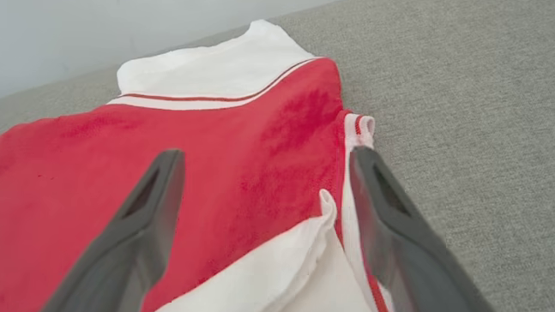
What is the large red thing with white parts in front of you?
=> It is a piece of fabric, possibly a garment.
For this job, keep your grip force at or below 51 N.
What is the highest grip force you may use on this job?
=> 51 N
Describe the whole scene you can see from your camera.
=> A red piece of fabric with white sections and striped edging lies rumpled on a grey, textured surface. Two dark gripper fingers reach in from the lower left and lower right, spread apart. A plain pale area fills the top left corner.
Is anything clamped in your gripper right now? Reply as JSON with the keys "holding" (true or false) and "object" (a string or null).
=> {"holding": false, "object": null}
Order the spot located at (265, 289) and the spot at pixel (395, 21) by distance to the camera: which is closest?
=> spot located at (265, 289)
